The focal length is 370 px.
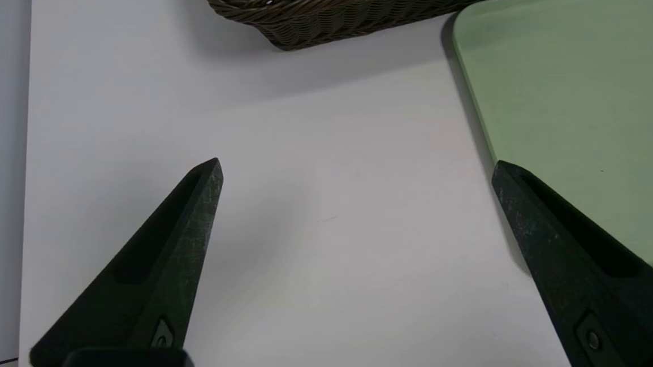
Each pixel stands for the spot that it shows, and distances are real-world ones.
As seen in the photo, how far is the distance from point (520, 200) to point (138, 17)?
430 mm

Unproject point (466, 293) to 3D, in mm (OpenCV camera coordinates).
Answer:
(111, 88, 289)

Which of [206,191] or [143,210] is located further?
[143,210]

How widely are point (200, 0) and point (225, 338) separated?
34.2 cm

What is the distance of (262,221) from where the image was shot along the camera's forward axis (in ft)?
1.047

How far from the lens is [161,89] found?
1.199 feet

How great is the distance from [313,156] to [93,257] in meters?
0.216

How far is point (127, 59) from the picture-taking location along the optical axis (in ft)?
1.245

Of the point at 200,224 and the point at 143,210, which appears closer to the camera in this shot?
the point at 200,224

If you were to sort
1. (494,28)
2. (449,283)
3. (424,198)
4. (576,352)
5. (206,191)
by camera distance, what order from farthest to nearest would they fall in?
(494,28) > (424,198) > (449,283) > (206,191) > (576,352)

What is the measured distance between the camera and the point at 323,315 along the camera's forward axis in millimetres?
293

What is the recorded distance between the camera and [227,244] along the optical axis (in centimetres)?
31.6

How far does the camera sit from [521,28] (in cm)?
35.0

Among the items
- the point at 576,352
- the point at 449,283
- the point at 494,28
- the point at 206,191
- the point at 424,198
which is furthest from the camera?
the point at 494,28

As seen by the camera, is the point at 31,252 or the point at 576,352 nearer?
the point at 576,352

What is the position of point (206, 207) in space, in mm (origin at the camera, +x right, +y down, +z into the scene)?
(-35, 7, 108)

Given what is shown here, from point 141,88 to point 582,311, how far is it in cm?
39.8

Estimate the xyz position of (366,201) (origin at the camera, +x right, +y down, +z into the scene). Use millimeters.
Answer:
(34, 16, 316)

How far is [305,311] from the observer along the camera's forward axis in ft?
0.969

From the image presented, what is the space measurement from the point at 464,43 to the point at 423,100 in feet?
0.237

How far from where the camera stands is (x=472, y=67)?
34.2cm

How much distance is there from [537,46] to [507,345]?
27.2 centimetres

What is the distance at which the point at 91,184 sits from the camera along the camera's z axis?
13.53 inches
